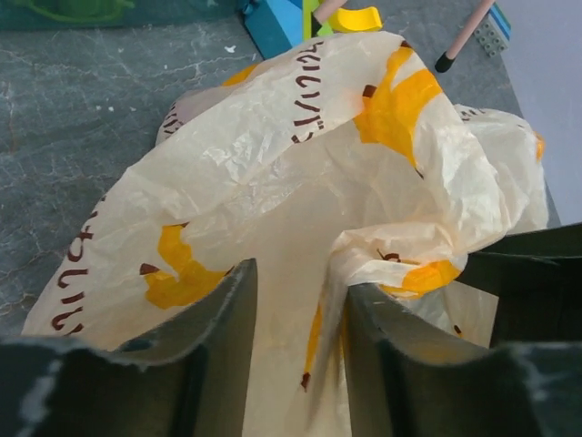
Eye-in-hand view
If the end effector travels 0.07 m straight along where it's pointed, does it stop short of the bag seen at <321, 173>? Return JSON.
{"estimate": false}

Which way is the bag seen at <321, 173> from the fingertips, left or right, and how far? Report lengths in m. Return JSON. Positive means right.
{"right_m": 0.010}

